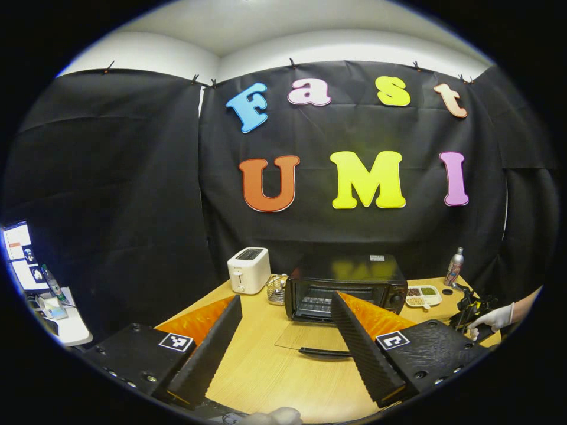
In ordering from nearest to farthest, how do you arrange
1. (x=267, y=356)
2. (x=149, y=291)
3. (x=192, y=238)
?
(x=267, y=356) → (x=149, y=291) → (x=192, y=238)

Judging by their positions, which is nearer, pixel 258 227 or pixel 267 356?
pixel 267 356

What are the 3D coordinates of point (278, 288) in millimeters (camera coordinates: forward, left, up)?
(630, 19, -313)

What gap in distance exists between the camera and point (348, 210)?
78.9 cm

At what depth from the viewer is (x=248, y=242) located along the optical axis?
36.60 inches

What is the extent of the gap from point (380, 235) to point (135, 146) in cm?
116.7

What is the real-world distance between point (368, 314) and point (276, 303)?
21.80 inches

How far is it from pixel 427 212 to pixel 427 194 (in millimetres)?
93

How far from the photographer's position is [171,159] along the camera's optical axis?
759 mm

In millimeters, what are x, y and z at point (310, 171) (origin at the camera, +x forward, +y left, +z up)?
(835, -122, 213)

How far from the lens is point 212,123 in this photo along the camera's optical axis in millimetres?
903

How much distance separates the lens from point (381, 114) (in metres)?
0.699

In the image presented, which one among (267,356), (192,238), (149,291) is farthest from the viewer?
(192,238)

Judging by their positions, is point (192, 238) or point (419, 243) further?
point (192, 238)

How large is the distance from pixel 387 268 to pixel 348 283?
0.140m

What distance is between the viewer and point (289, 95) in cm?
82.5

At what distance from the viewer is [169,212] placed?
764 mm

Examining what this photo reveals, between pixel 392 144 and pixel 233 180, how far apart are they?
0.799 m

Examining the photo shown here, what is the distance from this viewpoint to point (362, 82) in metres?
0.692

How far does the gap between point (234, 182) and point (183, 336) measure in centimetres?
91.0

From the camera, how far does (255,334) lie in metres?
0.425

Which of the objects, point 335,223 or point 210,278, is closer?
point 335,223

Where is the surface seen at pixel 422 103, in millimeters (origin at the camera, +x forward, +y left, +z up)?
(598, -696, 635)
